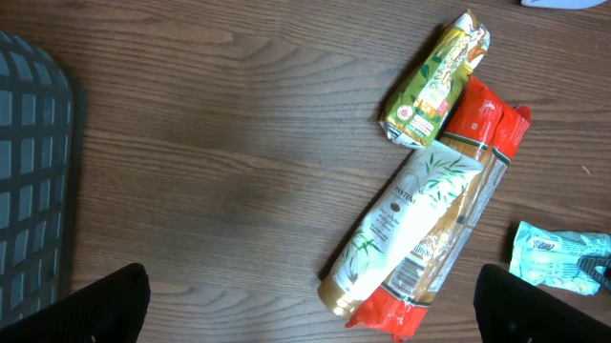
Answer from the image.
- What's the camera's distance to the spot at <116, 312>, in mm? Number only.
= 82
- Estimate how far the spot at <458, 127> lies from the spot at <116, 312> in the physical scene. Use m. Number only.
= 0.326
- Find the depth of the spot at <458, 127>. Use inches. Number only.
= 12.6
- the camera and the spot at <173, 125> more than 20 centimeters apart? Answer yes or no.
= yes
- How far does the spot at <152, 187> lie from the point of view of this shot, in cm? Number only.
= 33.9
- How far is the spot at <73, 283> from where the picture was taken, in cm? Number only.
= 35.0
